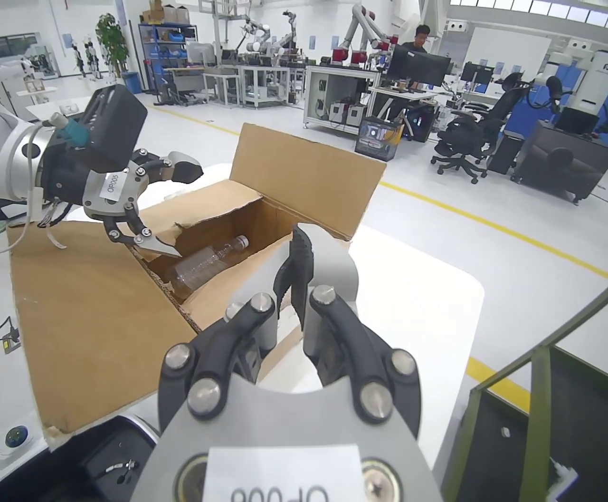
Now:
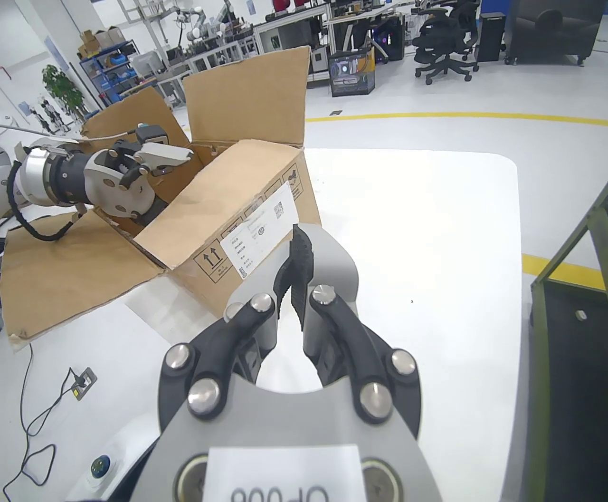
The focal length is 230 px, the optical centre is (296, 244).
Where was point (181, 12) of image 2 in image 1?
[250, 23]
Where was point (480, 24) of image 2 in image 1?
[501, 138]
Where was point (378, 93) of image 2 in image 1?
[395, 164]
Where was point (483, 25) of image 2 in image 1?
[503, 140]
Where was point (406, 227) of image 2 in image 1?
[380, 316]
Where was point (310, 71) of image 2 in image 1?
[343, 121]
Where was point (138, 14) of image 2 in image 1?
[210, 7]
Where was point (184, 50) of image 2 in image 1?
[239, 55]
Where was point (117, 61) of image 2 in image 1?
[173, 38]
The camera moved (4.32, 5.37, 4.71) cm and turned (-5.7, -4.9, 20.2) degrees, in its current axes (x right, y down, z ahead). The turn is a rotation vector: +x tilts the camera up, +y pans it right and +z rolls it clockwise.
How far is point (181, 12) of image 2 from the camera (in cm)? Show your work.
Match in image 1: (250, 23)
Lens distortion: too large to triangulate
Estimated depth ≈ 385.1 cm
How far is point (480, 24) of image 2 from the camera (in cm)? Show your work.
Match in image 1: (501, 138)
Lens distortion: too large to triangulate
Estimated depth ≈ 214.4 cm
